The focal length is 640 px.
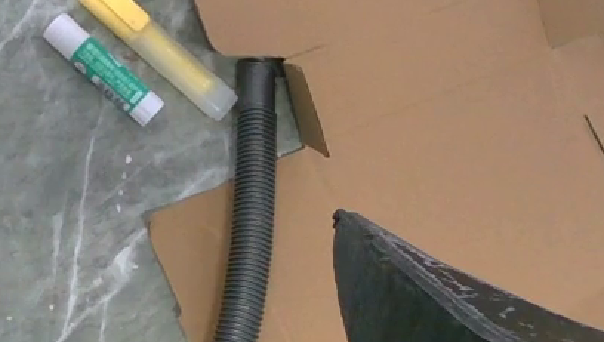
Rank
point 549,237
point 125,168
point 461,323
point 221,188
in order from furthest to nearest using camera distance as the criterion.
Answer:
point 549,237 > point 221,188 > point 125,168 > point 461,323

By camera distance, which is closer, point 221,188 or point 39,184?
point 39,184

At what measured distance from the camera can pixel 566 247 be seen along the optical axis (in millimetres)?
523

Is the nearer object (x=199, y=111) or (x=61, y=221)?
(x=61, y=221)

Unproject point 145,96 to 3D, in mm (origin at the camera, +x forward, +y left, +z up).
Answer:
(364, 91, 43)

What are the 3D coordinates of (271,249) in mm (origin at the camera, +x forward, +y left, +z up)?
(401, 20, -48)

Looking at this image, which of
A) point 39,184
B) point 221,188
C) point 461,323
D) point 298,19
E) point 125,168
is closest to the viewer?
point 461,323

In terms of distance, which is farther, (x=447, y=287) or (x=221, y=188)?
(x=221, y=188)

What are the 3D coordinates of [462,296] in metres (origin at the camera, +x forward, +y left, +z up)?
(0.100, -0.023, -0.018)

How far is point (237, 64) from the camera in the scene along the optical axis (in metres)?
0.41

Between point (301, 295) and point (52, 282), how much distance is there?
0.15 m

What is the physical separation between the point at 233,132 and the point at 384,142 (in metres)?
0.11

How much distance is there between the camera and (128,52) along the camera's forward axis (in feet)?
1.26

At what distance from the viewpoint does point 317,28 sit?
43.7 cm

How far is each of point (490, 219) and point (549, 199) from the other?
62 millimetres

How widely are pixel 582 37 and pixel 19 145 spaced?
44.6 cm

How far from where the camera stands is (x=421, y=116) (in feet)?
1.58

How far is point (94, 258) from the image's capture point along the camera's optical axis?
13.71 inches

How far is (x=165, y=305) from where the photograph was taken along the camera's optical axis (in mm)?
364

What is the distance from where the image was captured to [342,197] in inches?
17.07

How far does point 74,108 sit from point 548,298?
360 millimetres

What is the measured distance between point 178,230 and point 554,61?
35.6 centimetres

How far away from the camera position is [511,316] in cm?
9.4
